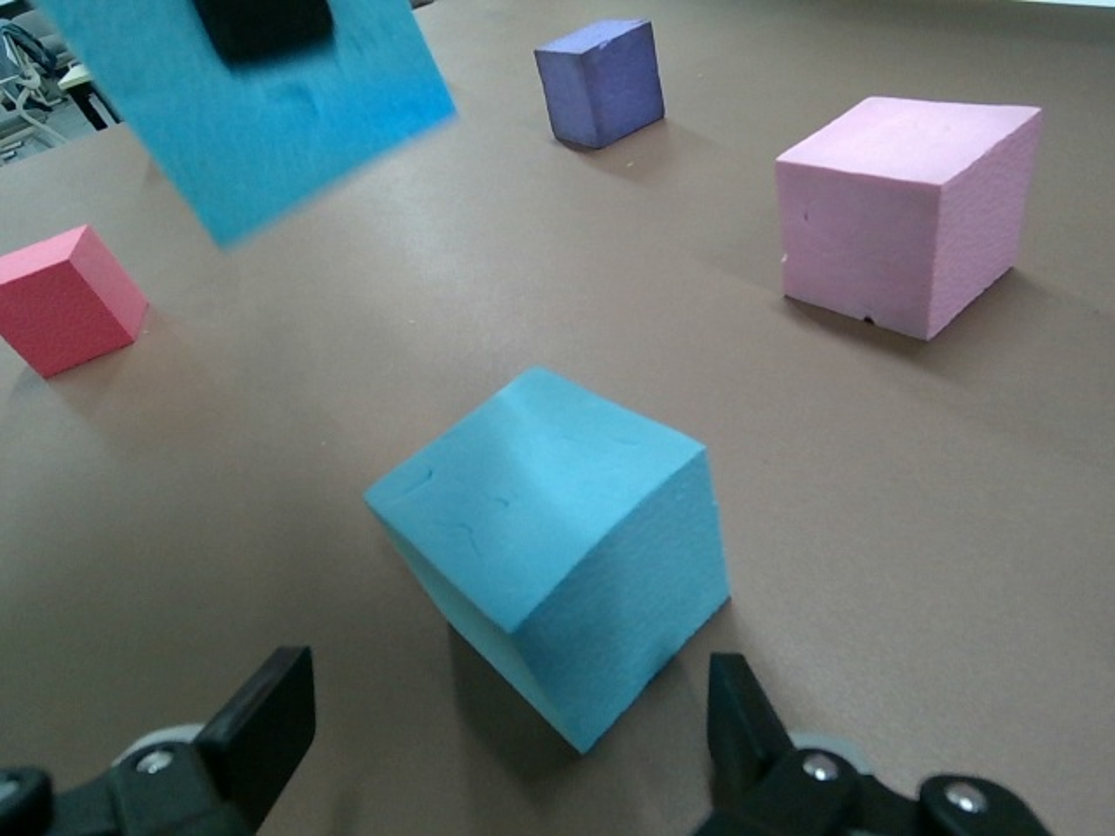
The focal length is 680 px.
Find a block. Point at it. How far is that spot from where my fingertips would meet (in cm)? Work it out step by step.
Where the fingertips would meet: pixel (517, 666), depth ≈ 16.4 cm
Block: pixel (554, 523), depth ≈ 14.8 cm
Ahead = object depth - fingertip depth = 14.8 - 16.4 = -1.6 cm
Right of the fingertips ≈ 0.9 cm
Down from the fingertips ≈ -3.7 cm
Straight-line distance = sqrt(ahead^2 + right^2 + down^2) = sqrt((-1.6)^2 + 0.9^2 + (-3.7)^2) = 4.1 cm
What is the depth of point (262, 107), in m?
0.15
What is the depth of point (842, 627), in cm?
17.6
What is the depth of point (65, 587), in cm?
26.8
